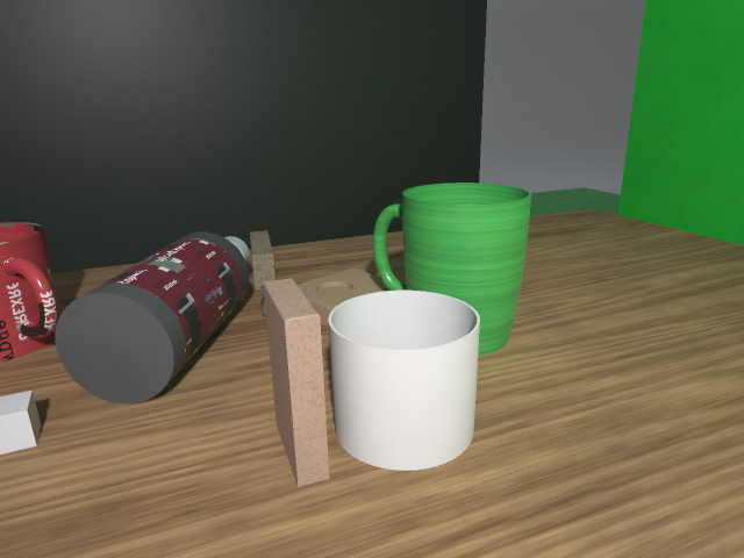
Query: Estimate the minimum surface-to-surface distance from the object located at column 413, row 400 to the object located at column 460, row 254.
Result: ~0.04 m
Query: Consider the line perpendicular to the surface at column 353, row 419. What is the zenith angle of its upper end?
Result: ~89 degrees
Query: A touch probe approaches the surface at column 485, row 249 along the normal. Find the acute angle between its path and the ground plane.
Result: ~1 degree
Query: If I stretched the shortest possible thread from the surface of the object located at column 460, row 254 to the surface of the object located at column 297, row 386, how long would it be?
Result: ~0.10 m
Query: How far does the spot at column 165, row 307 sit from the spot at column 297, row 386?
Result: ~0.11 m
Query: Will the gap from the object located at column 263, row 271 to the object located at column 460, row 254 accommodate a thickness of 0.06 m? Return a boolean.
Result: True
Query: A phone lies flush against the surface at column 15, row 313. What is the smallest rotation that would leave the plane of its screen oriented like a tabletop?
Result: ~89 degrees
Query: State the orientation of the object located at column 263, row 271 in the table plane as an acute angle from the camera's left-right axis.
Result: ~76 degrees
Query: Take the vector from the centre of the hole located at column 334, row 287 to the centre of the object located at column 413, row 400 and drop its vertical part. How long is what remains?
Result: ~0.17 m
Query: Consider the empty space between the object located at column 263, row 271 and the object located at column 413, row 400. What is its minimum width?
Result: ~0.20 m
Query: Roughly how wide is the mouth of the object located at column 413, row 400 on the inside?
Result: ~0.07 m
